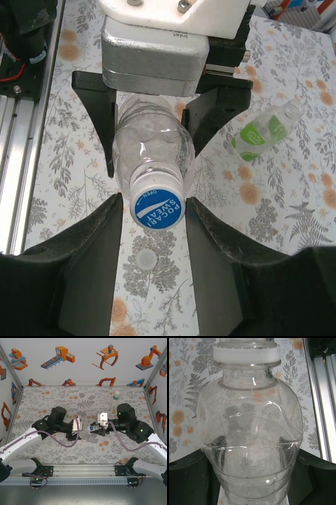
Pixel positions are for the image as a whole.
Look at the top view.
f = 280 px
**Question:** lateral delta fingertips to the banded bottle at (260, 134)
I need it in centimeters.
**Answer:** right: 17 centimeters

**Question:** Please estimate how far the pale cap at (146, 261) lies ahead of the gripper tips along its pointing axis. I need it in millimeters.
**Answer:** 77 millimeters

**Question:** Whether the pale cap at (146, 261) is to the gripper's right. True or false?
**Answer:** false

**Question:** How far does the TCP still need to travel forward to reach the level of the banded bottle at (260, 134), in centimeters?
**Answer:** 25 centimeters

